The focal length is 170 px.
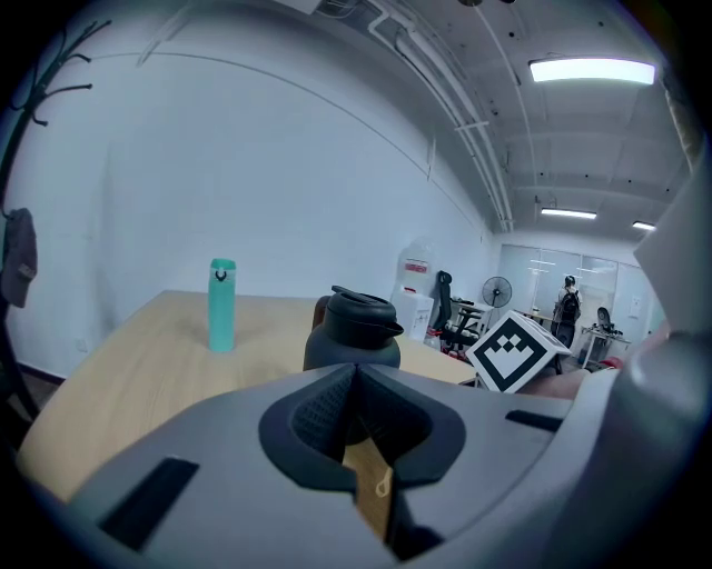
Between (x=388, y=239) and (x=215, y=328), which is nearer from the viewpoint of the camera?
(x=215, y=328)

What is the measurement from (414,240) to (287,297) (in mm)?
1228

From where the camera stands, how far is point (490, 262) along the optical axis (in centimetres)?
393.2

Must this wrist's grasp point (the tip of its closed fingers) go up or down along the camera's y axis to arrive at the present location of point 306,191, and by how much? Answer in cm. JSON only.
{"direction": "up", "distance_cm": 63.3}

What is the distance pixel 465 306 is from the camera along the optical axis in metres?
2.287

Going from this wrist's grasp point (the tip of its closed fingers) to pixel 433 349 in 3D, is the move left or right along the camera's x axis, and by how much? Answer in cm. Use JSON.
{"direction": "right", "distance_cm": 29.1}

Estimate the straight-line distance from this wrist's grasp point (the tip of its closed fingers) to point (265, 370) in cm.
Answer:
34.1

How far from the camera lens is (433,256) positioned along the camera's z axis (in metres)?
1.516

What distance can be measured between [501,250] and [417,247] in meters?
4.334

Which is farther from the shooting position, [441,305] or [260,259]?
[441,305]

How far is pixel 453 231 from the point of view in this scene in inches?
89.01

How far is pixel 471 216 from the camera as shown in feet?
8.729

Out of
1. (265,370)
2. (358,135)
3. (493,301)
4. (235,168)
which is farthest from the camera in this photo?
(493,301)

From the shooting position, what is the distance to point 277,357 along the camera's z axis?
0.396 metres

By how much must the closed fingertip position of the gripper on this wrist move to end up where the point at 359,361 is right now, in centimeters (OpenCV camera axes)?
(-0.3, 3.9, 7.5)

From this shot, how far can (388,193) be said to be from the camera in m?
1.407

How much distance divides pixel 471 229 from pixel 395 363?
3.439 meters

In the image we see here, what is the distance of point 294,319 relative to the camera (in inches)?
26.91

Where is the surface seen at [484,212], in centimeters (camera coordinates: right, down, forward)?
(294.4, -158.8, 318.3)

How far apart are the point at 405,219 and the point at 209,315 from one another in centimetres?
166.6

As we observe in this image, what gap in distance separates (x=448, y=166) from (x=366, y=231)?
1926 mm

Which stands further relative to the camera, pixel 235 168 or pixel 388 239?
pixel 388 239

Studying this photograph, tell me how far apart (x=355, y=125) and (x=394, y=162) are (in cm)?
50.0

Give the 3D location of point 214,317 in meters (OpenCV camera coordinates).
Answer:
(-0.337, 0.085, 0.330)

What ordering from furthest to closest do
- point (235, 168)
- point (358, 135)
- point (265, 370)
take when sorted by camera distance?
point (358, 135)
point (235, 168)
point (265, 370)

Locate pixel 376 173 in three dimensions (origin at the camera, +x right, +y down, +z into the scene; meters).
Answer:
(0.174, -0.918, 1.290)

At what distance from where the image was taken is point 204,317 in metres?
0.487
